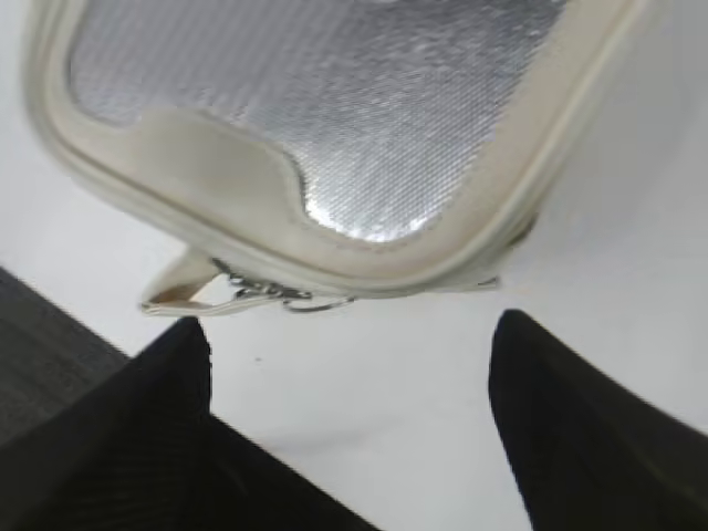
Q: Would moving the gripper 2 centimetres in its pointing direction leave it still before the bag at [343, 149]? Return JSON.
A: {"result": true}
